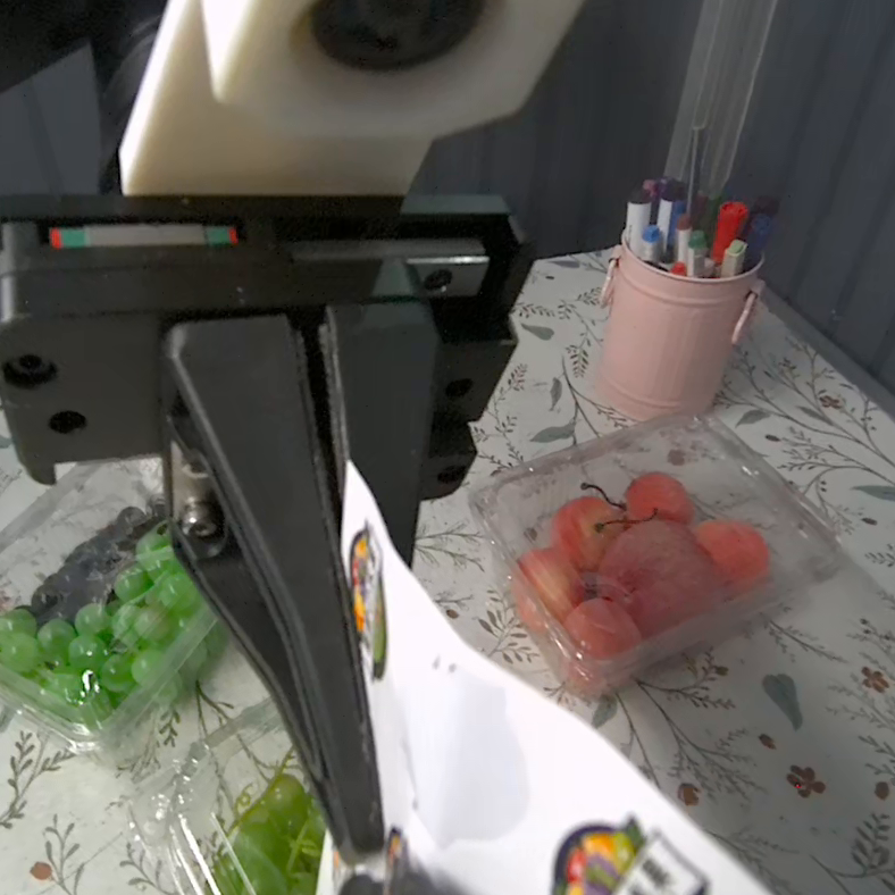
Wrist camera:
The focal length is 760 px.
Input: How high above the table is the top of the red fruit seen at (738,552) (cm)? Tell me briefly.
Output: It reaches 4.6 centimeters.
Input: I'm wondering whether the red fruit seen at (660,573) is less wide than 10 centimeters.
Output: Yes.
